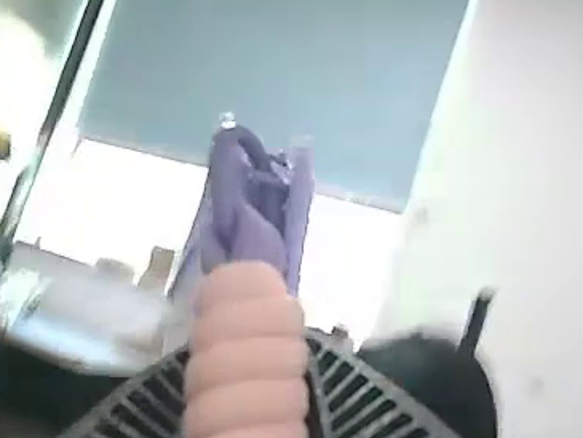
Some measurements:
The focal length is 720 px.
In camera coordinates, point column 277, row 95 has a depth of 108 inches.
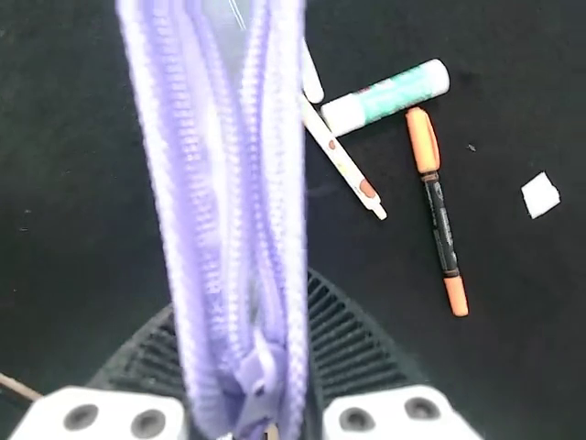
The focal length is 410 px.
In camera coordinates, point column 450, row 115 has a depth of 11 inches.
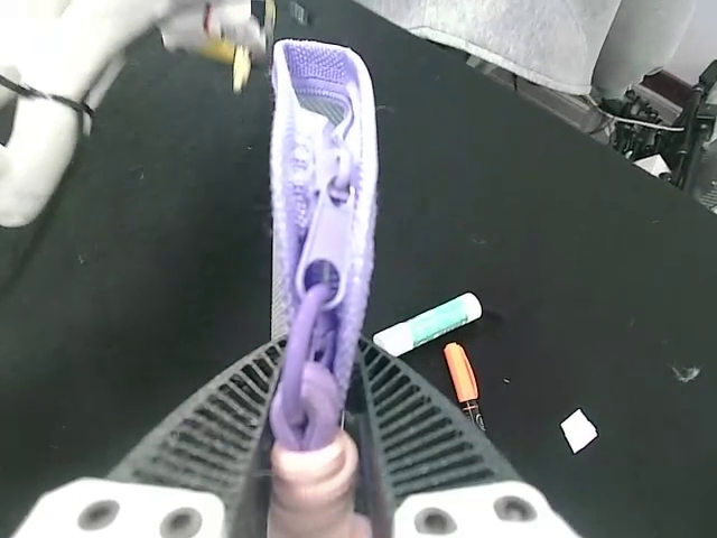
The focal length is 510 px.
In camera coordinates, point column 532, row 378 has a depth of 14 inches.
